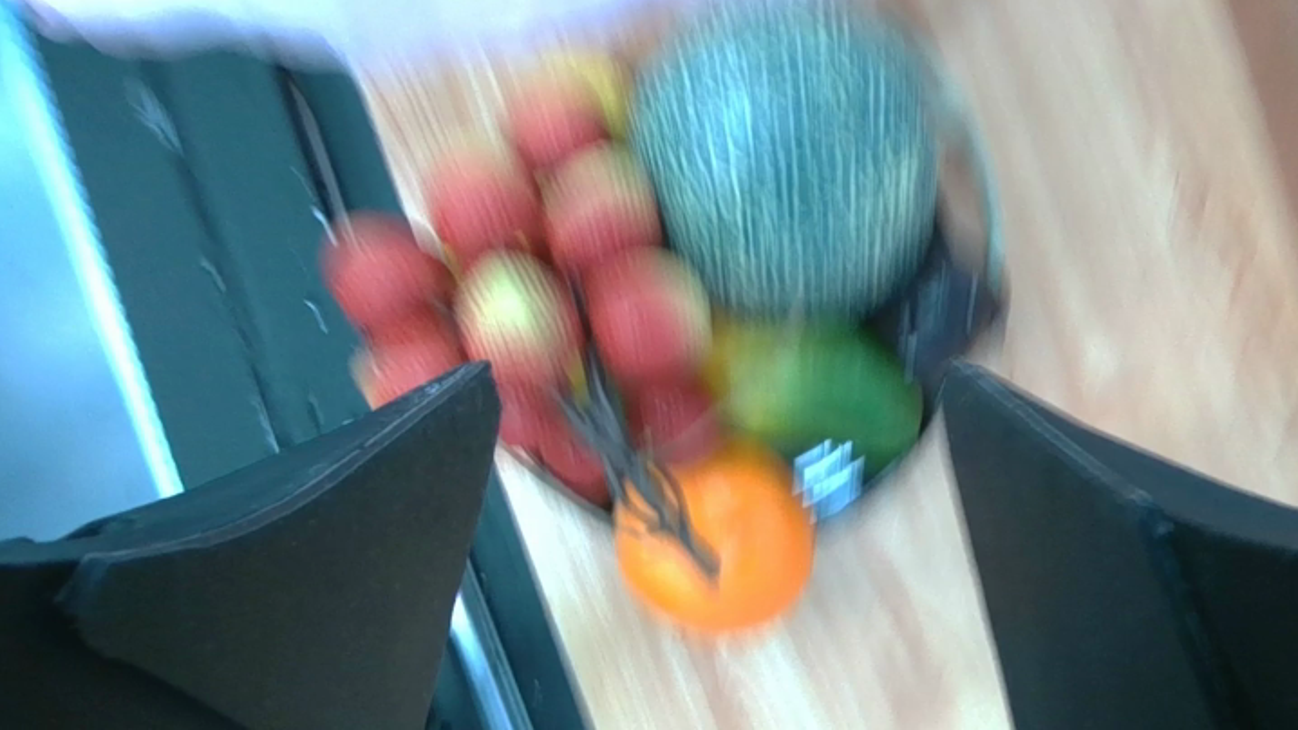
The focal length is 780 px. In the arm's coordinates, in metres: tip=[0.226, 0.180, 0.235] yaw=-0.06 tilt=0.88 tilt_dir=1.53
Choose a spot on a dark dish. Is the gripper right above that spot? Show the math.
Dark dish: at (953, 317)
Spot straight below the gripper: (730, 341)
Offset right in the image: about 0.084 m
Offset up in the image: about 0.009 m
Image right, in the arm's axes = (cos(yaw), sin(yaw)) = (cos(-0.06), sin(-0.06)) = (0.998, -0.060)
Image up, in the arm's axes = (-sin(yaw), cos(yaw)) = (0.060, 0.998)
Move = offset right * image right + offset up * image up = 0.084 * (0.998, -0.060) + 0.009 * (0.060, 0.998) = (0.084, 0.004) m
Target = tip + move = (0.226, 0.180) + (0.084, 0.004) = (0.310, 0.184) m
Length of the move = sqrt(0.084^2 + 0.004^2) = 0.084 m
Lined up (within 0.02 m)? 0.084 >= 0.02, so no
